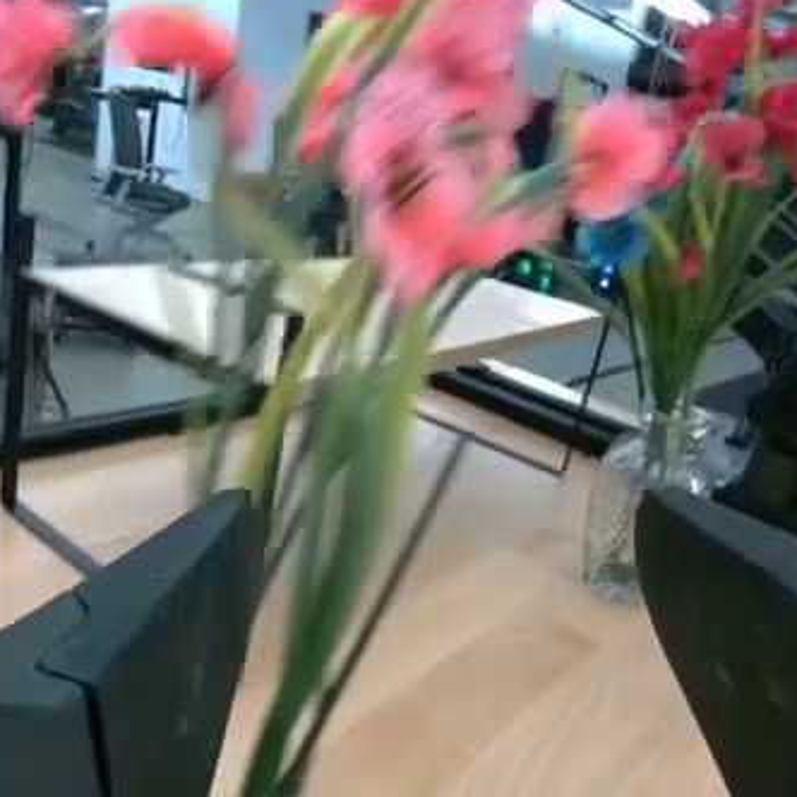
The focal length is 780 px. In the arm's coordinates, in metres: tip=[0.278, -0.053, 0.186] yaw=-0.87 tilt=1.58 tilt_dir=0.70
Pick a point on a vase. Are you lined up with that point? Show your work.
Vase: at (656, 459)
Where the gripper would land, going straight down: below the image
Gap right in the image ~ 0.192 m
Gap up in the image ~ 0.325 m
Image right, in the arm's axes = (cos(yaw), sin(yaw)) = (cos(-0.87), sin(-0.87)) = (0.645, -0.764)
Image up, in the arm's axes = (-sin(yaw), cos(yaw)) = (0.764, 0.645)
Move = gap right * image right + gap up * image up = 0.192 * (0.645, -0.764) + 0.325 * (0.764, 0.645) = (0.372, 0.063) m
Goal = tip + move = (0.278, -0.053) + (0.372, 0.063) = (0.650, 0.010) m
Length of the move = sqrt(0.372**2 + 0.063**2) = 0.377 m
Lined up (within 0.02 m)? 0.377 >= 0.02, so no
